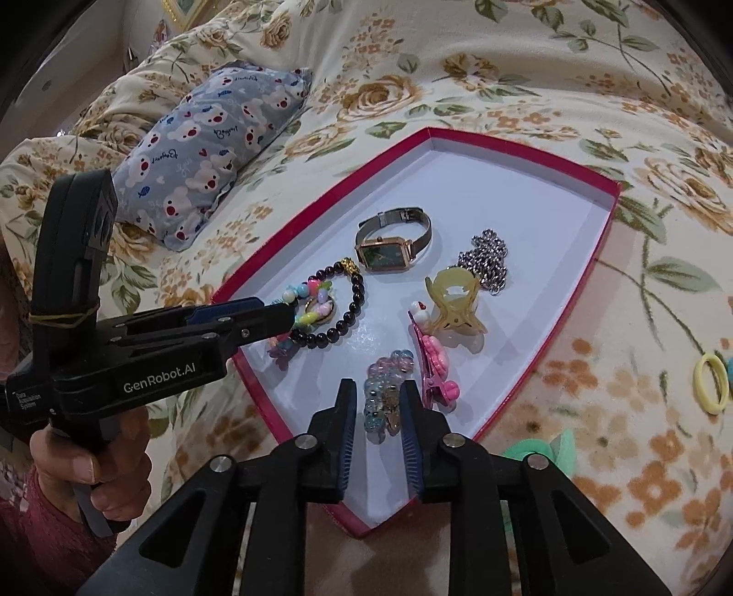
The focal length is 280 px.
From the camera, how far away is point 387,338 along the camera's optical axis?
0.556 feet

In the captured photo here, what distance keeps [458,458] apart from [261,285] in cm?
21.9

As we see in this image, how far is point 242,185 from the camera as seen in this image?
0.51 metres

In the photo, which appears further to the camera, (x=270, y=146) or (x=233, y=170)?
(x=270, y=146)

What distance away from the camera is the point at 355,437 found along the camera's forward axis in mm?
141

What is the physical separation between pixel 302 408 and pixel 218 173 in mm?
552

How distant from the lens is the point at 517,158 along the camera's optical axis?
210mm

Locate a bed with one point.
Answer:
(596, 83)

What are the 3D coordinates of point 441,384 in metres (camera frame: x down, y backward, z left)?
(0.033, -0.128, -0.033)

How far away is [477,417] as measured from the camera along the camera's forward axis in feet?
0.41

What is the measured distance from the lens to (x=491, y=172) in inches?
8.85

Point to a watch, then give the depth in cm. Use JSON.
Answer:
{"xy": [392, 241], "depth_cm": 18.1}

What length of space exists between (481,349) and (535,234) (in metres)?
0.10

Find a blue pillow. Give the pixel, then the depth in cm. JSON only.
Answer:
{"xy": [216, 138], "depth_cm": 44.4}

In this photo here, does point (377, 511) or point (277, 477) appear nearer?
point (277, 477)

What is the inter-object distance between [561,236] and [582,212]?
41 millimetres

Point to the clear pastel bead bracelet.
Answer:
(387,390)

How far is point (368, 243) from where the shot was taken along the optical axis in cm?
18.8

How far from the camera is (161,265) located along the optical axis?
0.44 metres

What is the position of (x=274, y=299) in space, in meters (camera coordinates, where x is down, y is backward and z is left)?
(-0.012, -0.225, 0.081)

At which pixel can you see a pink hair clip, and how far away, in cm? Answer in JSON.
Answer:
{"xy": [435, 362], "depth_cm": 13.5}

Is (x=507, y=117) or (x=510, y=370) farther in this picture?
(x=507, y=117)
